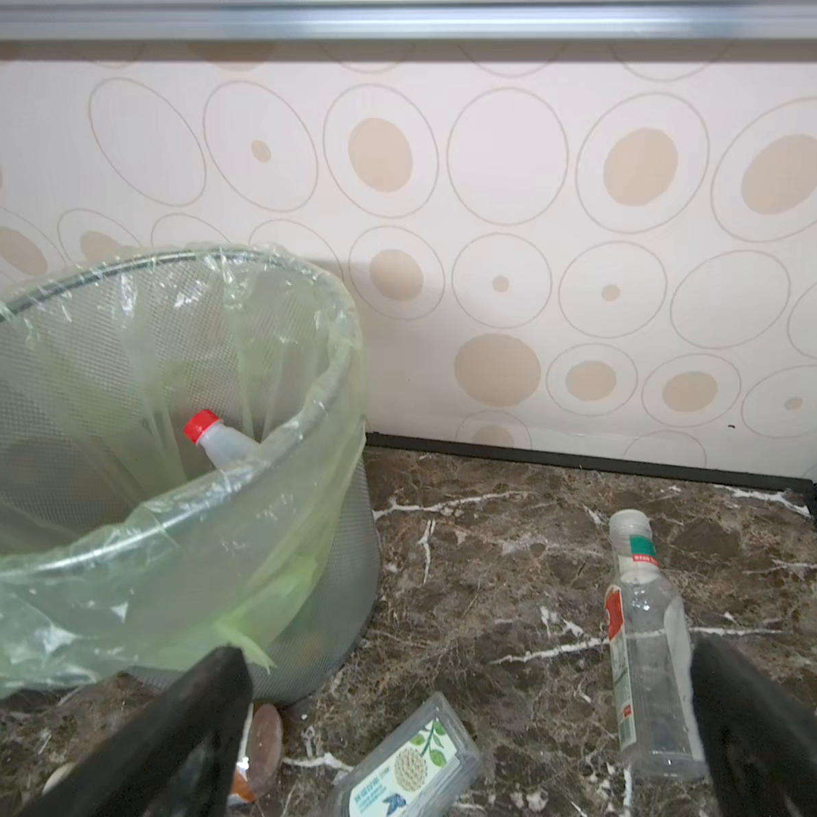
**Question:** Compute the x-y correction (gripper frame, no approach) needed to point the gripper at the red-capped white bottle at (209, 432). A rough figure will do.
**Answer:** 23 cm left; 12 cm down

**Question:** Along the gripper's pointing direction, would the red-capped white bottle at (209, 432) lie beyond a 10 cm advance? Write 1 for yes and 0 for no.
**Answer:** 1

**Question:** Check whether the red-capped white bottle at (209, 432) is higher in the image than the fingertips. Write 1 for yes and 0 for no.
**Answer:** 1

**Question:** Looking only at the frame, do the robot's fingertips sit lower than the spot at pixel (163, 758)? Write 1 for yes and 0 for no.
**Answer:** 0

